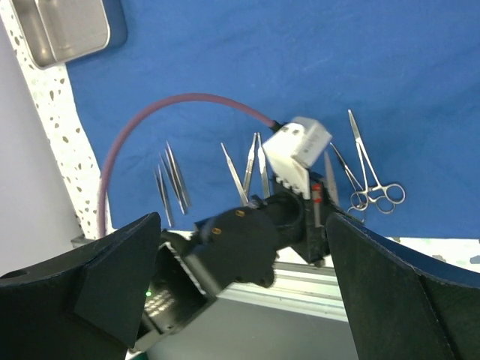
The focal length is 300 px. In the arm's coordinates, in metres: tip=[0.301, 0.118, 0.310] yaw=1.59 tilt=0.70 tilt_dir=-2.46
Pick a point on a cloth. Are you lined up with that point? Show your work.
Cloth: at (397, 61)
Where the gripper would land if it went straight down: (346, 132)
Gap right in the picture: about 0.050 m
Gap up in the picture: about 0.088 m
Picture right, in the arm's axes = (cos(yaw), sin(yaw)) = (cos(1.59), sin(1.59)) = (-0.019, 1.000)
Picture up, in the arm's axes = (-sin(yaw), cos(yaw)) = (-1.000, -0.019)
Move = gap right * picture right + gap up * picture up = 0.050 * (-0.019, 1.000) + 0.088 * (-1.000, -0.019) = (-0.089, 0.048) m
Goal = tip + move = (0.301, 0.118) + (-0.089, 0.048) = (0.212, 0.166) m
Length of the move = sqrt((-0.089)^2 + 0.048^2) = 0.101 m
Lined up (within 0.02 m)? 0.101 >= 0.02, so no
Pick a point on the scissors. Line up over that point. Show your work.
Scissors: at (362, 195)
Where the gripper would land if it went straight down: (346, 132)
Gap right in the picture: about 0.030 m
Gap up in the picture: about -0.086 m
Picture right, in the arm's axes = (cos(yaw), sin(yaw)) = (cos(1.59), sin(1.59)) = (-0.019, 1.000)
Picture up, in the arm's axes = (-sin(yaw), cos(yaw)) = (-1.000, -0.019)
Move = gap right * picture right + gap up * picture up = 0.030 * (-0.019, 1.000) + (-0.086) * (-1.000, -0.019) = (0.085, 0.032) m
Goal = tip + move = (0.301, 0.118) + (0.085, 0.032) = (0.386, 0.150) m
Length of the move = sqrt(0.085^2 + 0.032^2) = 0.091 m
Already lined up (within 0.02 m)? 0.091 >= 0.02, so no
